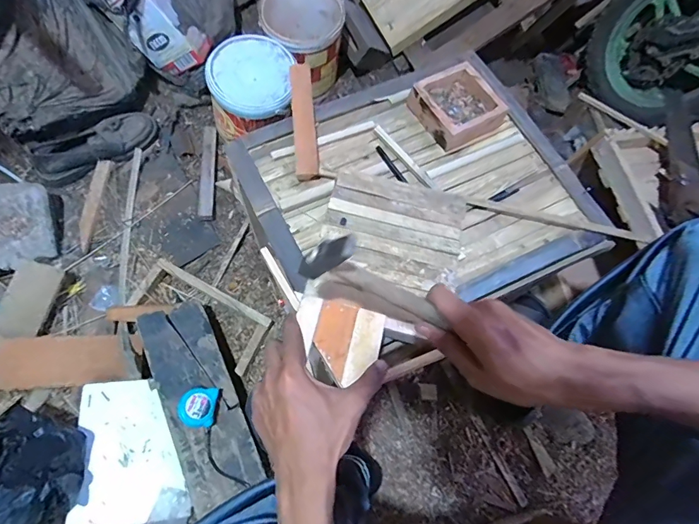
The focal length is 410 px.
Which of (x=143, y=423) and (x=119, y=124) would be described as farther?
(x=119, y=124)

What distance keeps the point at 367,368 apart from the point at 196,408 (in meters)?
0.37

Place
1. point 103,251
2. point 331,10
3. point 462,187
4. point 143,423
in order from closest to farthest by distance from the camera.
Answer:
point 462,187
point 143,423
point 103,251
point 331,10

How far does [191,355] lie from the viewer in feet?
2.23

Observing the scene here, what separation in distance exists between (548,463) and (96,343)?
837 mm

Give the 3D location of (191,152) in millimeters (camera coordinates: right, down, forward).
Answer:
(-380, -262, 942)

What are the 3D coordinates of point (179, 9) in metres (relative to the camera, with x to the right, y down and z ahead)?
(-0.374, -0.553, 0.860)

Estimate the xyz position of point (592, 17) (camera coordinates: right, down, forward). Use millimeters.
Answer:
(653, -662, 1173)

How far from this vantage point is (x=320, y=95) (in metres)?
1.02

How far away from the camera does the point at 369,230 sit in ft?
1.50

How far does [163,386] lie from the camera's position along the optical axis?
0.65 meters

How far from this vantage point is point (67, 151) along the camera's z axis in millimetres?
850

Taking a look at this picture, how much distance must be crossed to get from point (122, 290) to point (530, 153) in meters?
0.75

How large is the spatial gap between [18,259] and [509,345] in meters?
0.87

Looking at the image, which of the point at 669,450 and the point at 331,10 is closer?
the point at 669,450

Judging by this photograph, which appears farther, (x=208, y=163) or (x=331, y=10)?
(x=331, y=10)

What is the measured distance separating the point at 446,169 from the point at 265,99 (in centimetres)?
43.3

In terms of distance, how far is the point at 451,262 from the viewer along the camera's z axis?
17.93 inches

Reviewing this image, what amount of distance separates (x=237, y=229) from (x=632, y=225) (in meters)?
0.72

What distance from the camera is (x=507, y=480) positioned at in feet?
2.44

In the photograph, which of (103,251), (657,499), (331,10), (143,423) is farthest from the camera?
(331,10)

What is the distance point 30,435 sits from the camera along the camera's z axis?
1.893ft

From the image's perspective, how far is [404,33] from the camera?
101.4 cm
